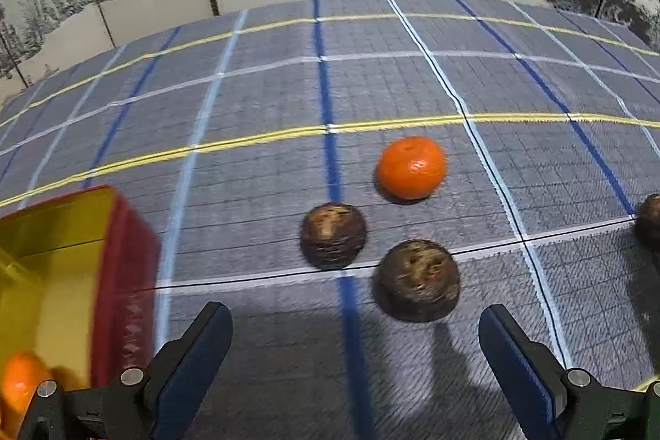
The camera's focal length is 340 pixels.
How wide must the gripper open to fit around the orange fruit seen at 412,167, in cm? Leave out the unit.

3.8

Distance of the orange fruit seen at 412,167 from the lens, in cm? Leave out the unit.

17.6

